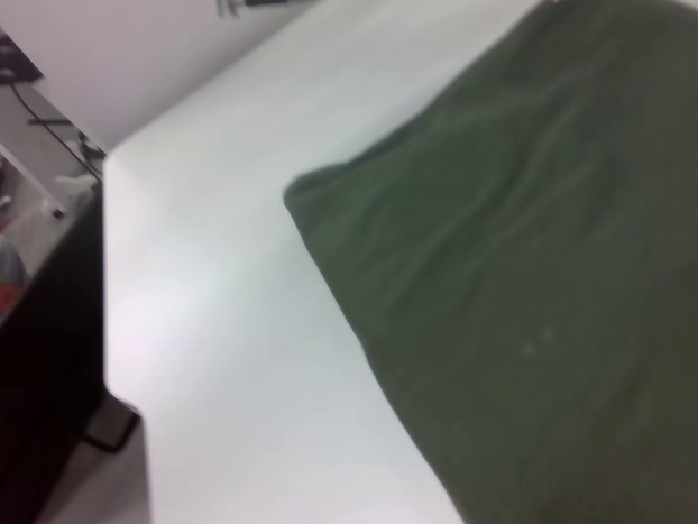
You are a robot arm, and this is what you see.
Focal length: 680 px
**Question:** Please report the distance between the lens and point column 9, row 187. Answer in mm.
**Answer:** 3560 mm.

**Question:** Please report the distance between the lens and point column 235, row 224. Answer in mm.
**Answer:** 462 mm.

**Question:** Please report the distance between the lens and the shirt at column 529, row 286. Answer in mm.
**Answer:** 262 mm.

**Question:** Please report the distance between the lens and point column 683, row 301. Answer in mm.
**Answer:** 222 mm.

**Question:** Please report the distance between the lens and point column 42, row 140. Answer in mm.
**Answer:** 2698 mm.

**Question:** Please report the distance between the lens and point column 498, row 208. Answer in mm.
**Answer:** 304 mm.

